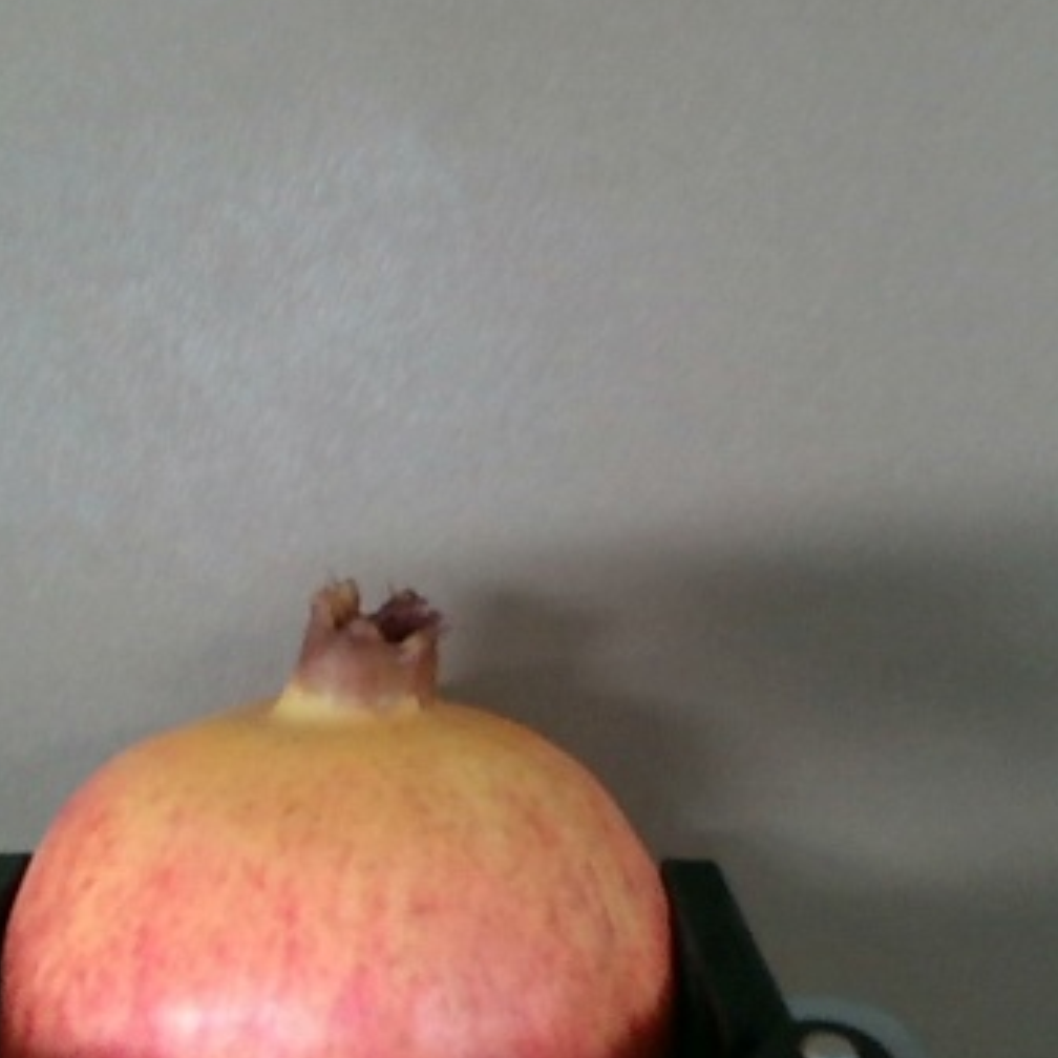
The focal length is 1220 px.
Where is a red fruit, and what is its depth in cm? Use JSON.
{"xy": [341, 958], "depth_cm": 10.8}
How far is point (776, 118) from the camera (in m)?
0.171
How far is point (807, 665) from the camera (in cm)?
16.9
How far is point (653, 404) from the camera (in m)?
0.173
